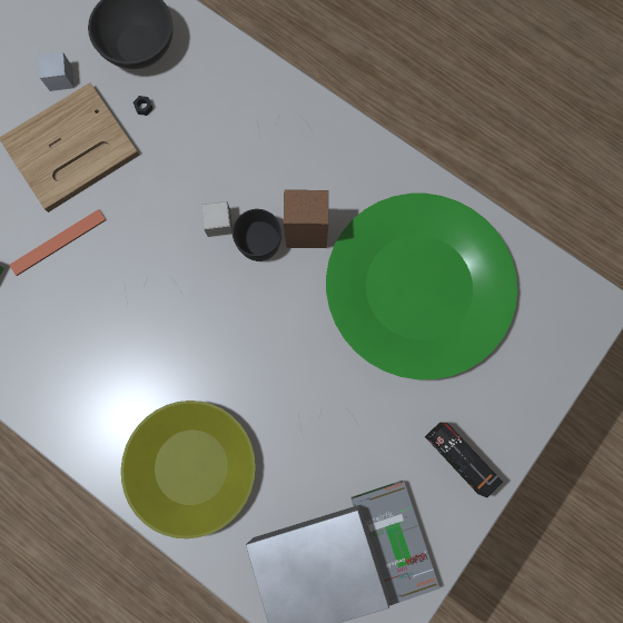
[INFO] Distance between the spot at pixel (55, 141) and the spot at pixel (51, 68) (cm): 8.5
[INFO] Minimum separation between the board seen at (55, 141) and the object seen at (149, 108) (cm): 2.6
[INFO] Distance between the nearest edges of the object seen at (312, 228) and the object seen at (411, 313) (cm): 0.8
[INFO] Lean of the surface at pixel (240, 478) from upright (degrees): 58
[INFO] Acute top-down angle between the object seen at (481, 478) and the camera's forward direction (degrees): 43
